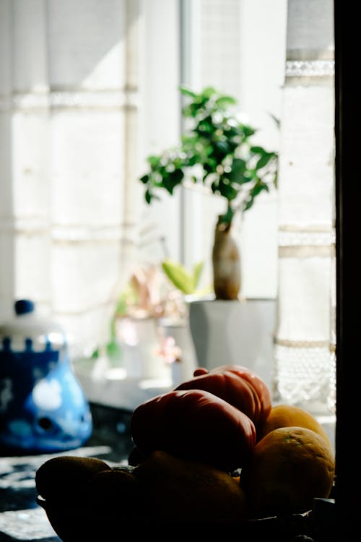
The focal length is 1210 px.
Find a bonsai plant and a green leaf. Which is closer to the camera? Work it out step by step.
Bonsai plant: at (216, 170), depth ≈ 175.4 cm
Green leaf: at (179, 276), depth ≈ 197.2 cm
Depths: 175.4 < 197.2
Answer: bonsai plant
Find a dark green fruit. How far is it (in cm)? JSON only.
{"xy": [66, 476], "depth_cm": 106.4}
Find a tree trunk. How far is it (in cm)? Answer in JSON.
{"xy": [225, 263], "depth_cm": 175.1}
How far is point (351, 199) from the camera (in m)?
1.035
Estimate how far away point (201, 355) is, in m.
1.730
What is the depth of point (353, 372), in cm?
103.3
